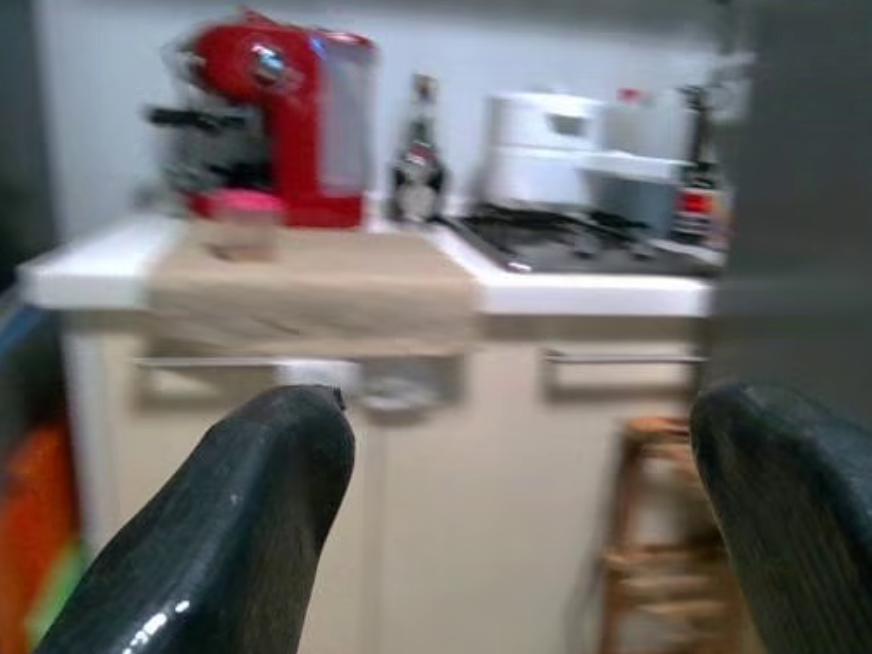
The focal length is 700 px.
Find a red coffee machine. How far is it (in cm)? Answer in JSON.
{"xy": [270, 119], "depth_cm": 95.5}
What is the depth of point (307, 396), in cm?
9.2
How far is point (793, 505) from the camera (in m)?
0.074
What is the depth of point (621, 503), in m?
0.843
